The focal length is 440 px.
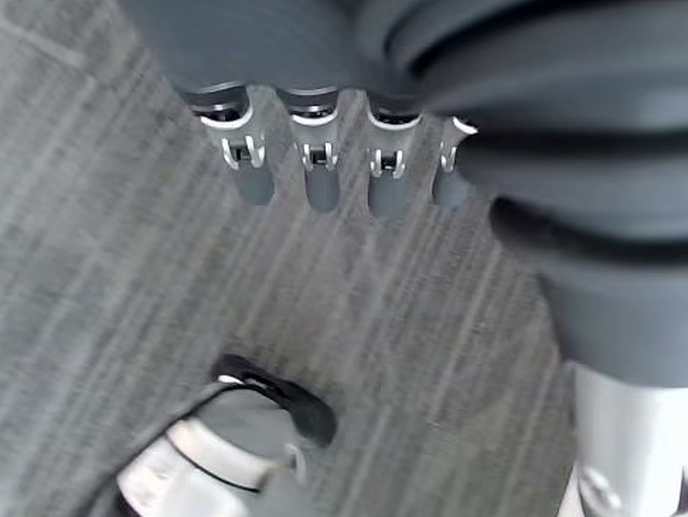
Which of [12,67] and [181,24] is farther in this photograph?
[12,67]

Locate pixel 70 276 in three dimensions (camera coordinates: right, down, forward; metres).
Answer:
(-0.337, 0.024, 0.582)

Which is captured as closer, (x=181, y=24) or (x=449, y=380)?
(x=181, y=24)

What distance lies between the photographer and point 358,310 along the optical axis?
2.076 ft

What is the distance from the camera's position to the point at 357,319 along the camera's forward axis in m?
0.632

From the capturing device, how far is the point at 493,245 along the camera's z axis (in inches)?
26.80

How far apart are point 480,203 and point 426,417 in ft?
1.123

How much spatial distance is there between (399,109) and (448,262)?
1.815 ft

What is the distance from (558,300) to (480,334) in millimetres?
633

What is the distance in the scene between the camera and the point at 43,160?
0.591 m

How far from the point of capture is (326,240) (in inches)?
25.10

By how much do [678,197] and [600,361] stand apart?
0.035 meters

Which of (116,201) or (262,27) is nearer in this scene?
(262,27)

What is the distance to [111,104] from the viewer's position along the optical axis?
61.1cm

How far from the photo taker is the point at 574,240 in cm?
5.7

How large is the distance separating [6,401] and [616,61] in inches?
27.37

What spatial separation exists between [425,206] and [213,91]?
1.883 ft

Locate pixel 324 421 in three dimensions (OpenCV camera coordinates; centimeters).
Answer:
(-2.6, 22.1, 59.3)

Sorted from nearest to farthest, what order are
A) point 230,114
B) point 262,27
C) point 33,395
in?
point 262,27, point 230,114, point 33,395

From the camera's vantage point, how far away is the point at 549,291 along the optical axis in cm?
6.4

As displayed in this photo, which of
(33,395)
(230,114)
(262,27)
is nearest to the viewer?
(262,27)

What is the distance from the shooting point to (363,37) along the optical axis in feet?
0.203

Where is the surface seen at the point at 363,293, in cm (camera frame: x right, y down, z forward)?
(2.7, 5.1, 63.7)
